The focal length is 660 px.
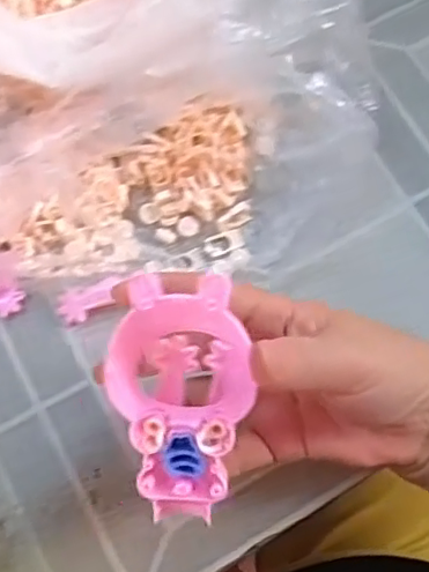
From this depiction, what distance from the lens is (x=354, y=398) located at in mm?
280

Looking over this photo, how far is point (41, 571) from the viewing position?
34.2 cm

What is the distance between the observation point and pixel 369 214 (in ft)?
1.300

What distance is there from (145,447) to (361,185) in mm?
213

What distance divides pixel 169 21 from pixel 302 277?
16.2cm

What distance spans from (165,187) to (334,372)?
6.74 inches

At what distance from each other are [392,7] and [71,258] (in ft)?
0.908

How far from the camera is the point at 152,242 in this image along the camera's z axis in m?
0.381

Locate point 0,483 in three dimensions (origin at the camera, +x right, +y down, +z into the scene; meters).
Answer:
(-0.113, 0.105, 0.353)

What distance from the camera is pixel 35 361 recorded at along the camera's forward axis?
1.224 feet

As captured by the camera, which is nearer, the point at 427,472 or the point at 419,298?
the point at 427,472

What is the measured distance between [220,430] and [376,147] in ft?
0.703

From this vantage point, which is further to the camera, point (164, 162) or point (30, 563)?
point (164, 162)

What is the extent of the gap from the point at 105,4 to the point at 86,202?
0.378 feet

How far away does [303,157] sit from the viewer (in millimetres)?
387

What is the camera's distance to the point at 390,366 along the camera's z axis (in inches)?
11.32

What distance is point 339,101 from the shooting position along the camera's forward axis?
34.1 cm

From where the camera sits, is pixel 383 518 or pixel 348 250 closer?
pixel 348 250

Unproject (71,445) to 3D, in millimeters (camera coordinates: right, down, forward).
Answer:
(-78, 87, 361)

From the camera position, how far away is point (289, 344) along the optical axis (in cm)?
26.2

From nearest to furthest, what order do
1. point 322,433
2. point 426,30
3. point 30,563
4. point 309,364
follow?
point 309,364, point 322,433, point 30,563, point 426,30

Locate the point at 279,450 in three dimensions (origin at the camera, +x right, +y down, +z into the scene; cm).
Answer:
(3.1, 7.7, 31.1)

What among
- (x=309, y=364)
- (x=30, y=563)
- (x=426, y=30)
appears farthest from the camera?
(x=426, y=30)
